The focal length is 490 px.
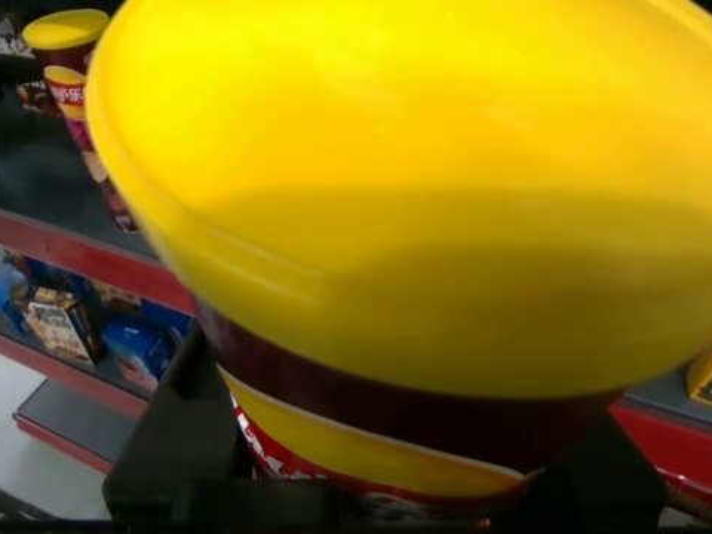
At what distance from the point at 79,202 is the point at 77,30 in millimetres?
208

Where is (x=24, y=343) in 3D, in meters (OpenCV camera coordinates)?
(-0.621, 0.144, 0.872)

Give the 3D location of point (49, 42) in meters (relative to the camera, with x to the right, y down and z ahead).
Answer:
(-0.261, -0.191, 0.396)

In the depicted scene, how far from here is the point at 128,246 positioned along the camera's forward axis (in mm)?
493

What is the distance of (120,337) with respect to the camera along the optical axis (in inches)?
29.74

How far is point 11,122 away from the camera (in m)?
0.68

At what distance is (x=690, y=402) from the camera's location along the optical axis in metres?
0.36

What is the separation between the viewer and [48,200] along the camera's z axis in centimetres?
55.5

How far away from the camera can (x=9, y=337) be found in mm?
885

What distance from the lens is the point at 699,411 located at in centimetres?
35.7

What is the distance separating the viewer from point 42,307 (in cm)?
77.4
